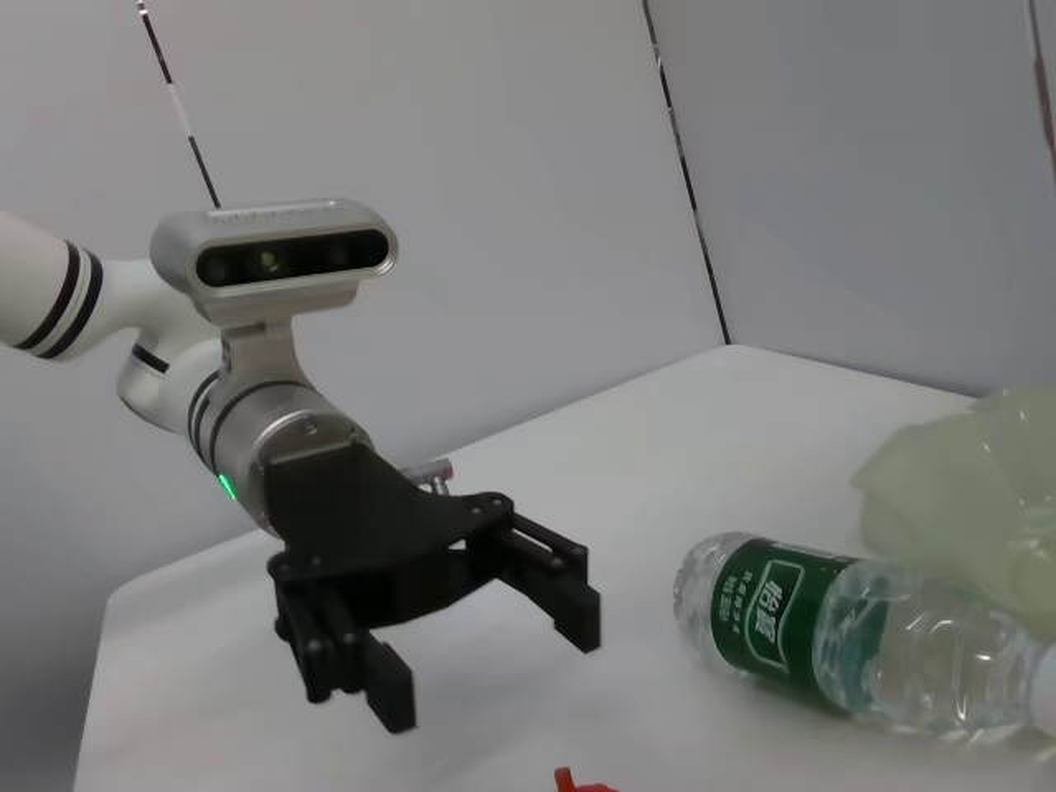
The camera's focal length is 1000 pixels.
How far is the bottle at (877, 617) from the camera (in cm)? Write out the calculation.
Physical size ≈ 6.0 cm
Opposite edges: (848, 711), (894, 565)
Size in pixels = √((894 - 848)² + (711 - 565)²) = 153 px
Depth = focal length × physical size / size in pixels = 1000 × 6.0 / 153 = 39.2 cm
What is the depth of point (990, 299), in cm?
64.2
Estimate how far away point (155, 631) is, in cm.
71.8
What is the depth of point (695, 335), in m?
0.973
